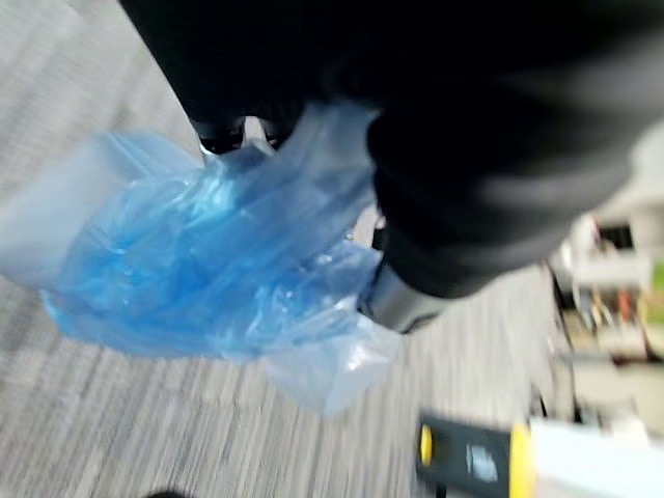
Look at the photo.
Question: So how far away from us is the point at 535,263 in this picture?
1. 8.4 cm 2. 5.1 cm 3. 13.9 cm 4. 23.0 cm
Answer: 1. 8.4 cm

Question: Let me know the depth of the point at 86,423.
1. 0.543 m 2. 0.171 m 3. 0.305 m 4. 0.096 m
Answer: 1. 0.543 m

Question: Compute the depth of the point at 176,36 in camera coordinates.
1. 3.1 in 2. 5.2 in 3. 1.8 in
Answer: 1. 3.1 in

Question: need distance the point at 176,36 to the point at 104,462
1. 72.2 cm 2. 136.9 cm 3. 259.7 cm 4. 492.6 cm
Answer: 1. 72.2 cm

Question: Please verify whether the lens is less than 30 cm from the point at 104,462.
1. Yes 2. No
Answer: 2. No

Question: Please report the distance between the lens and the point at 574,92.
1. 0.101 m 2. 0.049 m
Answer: 2. 0.049 m

